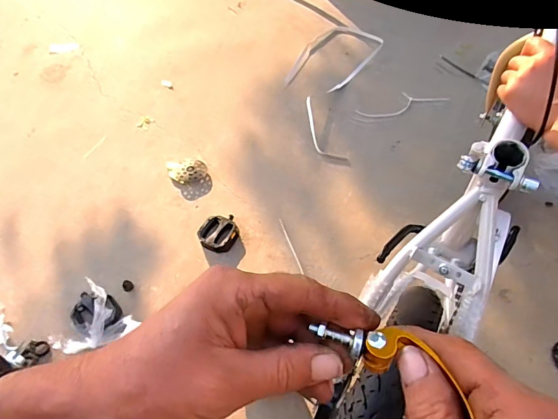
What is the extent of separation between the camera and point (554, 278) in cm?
75.6

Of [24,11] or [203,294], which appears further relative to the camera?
[24,11]

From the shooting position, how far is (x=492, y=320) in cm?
72.3

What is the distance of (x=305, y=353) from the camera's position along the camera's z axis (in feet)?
0.68

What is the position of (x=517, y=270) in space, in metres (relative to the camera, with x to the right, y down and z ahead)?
(0.456, 0.116, 0.770)

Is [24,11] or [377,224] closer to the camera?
[377,224]

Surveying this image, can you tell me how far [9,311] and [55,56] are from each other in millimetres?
894

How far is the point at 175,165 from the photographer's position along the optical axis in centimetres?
94.7

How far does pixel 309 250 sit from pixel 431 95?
59.7 centimetres

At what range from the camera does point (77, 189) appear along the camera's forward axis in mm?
912

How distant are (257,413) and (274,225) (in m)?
0.37

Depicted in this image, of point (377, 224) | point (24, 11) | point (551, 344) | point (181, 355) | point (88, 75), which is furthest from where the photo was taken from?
point (24, 11)

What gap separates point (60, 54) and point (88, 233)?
0.76 metres

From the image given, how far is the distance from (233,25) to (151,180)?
2.389 ft

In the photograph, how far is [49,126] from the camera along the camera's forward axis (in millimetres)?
1075

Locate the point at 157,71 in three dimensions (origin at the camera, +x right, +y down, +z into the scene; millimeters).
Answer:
(-361, -409, 1195)

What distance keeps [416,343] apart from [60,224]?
0.85m

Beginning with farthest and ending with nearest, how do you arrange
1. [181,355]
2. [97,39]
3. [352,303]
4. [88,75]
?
[97,39], [88,75], [352,303], [181,355]

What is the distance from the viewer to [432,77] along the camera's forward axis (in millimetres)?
1156

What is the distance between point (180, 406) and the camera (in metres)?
0.19

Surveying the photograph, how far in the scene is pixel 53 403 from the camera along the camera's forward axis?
0.20 m

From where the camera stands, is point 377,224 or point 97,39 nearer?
point 377,224

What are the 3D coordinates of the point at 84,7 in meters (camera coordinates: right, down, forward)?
(-0.738, -0.763, 1.524)
